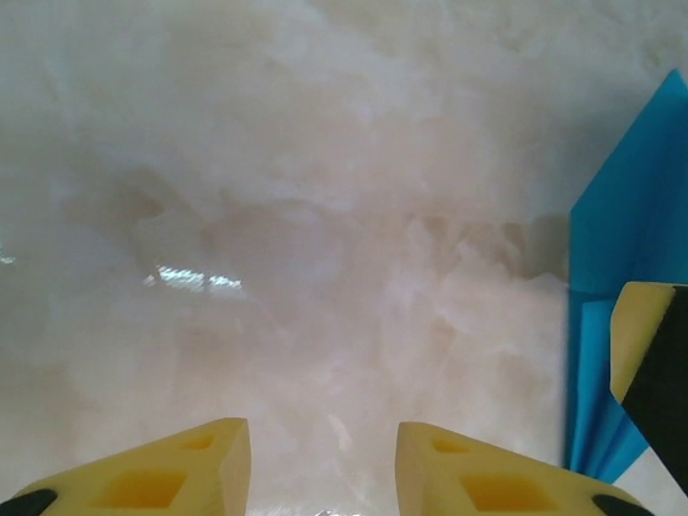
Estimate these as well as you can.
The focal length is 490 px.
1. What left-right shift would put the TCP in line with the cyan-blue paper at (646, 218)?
right: 5.7 in
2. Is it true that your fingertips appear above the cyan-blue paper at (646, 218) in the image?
no
